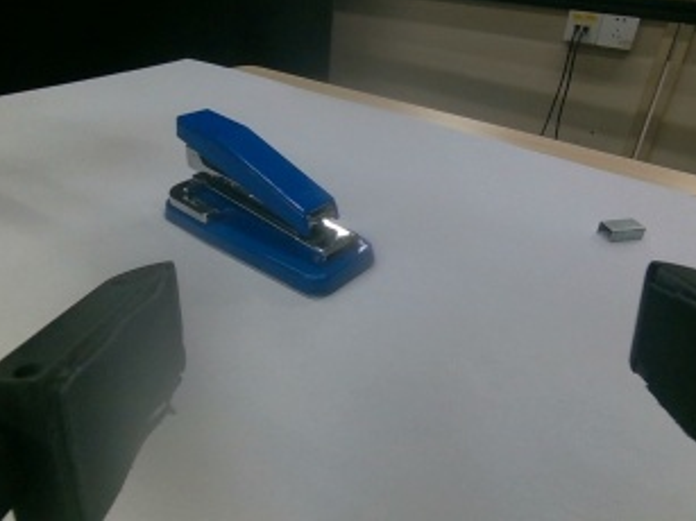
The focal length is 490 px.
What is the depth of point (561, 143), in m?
0.492
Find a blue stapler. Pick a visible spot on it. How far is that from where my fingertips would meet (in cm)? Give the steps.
Where the fingertips would meet: at (400, 277), depth ≈ 11.2 cm
Blue stapler: at (250, 205), depth ≈ 27.4 cm
Forward = object depth - fingertip depth = 27.4 - 11.2 = 16.2 cm
Right of the fingertips ≈ -7.1 cm
Down from the fingertips ≈ -3.1 cm
Total distance = √(forward² + right² + down²) = √(16.2² + (-7.1)² + (-3.1)²) = 18.0 cm
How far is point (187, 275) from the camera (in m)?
0.254
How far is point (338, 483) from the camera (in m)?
0.162
